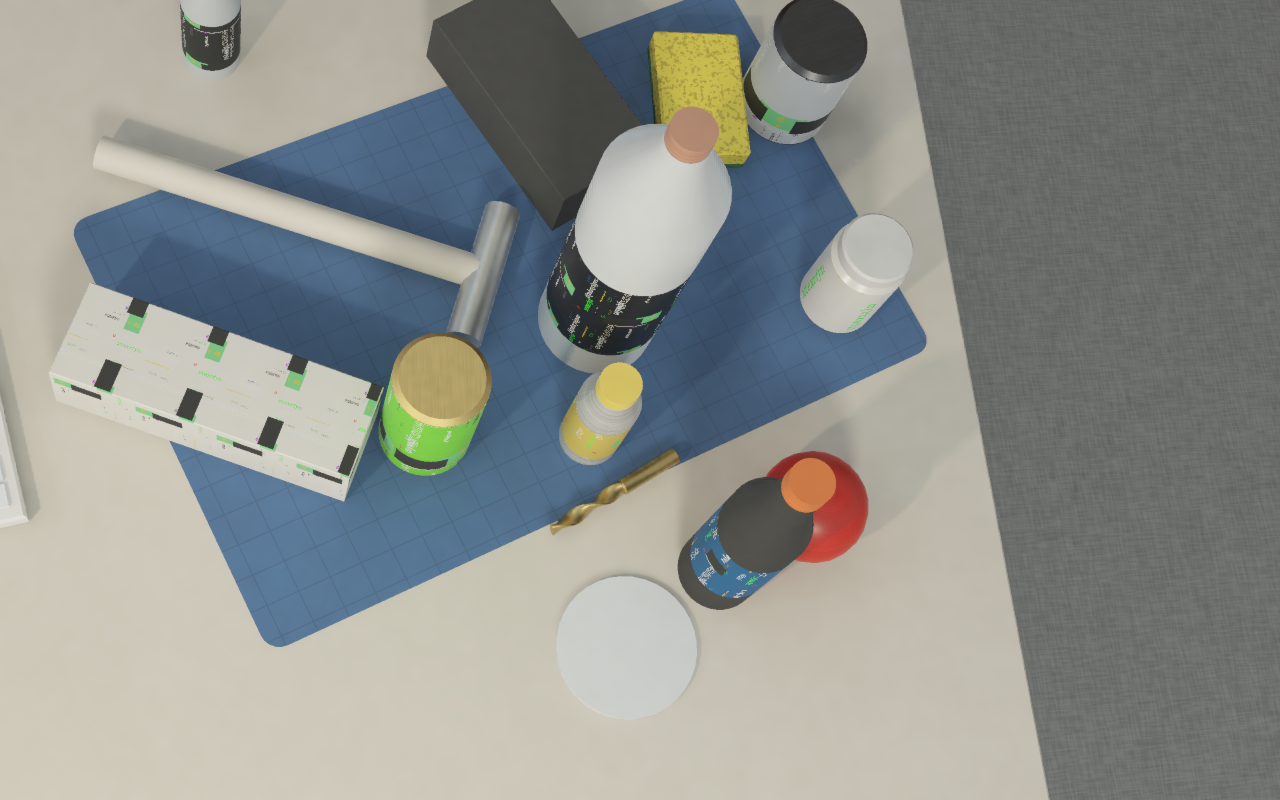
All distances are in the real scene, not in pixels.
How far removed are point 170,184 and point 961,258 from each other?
1.199 metres

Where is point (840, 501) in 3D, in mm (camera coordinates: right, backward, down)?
(142, -1265, 72)

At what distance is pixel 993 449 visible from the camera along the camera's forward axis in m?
2.159

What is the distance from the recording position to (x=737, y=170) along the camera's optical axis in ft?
4.650

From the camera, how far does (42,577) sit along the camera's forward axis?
1204mm

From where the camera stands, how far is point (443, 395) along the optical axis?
117.6 cm

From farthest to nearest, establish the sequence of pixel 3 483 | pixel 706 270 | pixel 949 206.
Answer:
pixel 949 206 → pixel 706 270 → pixel 3 483

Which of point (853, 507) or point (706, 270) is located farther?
point (706, 270)

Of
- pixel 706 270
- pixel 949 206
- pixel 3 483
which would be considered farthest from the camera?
pixel 949 206

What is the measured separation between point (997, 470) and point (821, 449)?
0.848 m

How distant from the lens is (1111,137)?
92.22 inches

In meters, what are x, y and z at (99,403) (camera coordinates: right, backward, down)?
(-0.368, -1.219, 0.002)

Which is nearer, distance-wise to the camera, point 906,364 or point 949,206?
point 906,364

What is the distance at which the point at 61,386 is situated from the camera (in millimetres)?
1208

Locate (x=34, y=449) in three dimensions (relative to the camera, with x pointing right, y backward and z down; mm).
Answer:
(-416, -1230, 34)

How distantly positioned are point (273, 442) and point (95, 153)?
0.859 feet

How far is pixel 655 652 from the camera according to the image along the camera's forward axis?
1.273 meters

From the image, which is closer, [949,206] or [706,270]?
[706,270]

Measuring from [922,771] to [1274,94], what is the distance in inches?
58.01

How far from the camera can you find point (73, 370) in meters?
1.192

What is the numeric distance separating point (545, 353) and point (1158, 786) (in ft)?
3.613

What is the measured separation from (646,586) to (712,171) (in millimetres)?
336

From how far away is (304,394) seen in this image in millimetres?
1221
